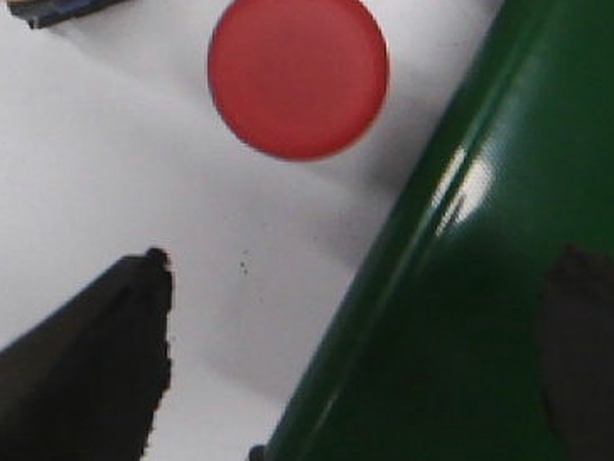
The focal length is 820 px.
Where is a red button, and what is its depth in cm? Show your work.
Position in the image: (297, 49)
Endpoints: (208, 67), (387, 67)
Size in pixels = 387 - 208 = 179 px
True size ≈ 3.7 cm
Depth = focal length * true size / size in pixels = 820 * 3.7 / 179 = 16.9 cm
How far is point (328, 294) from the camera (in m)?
0.250
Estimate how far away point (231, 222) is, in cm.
24.6
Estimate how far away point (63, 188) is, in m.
0.239
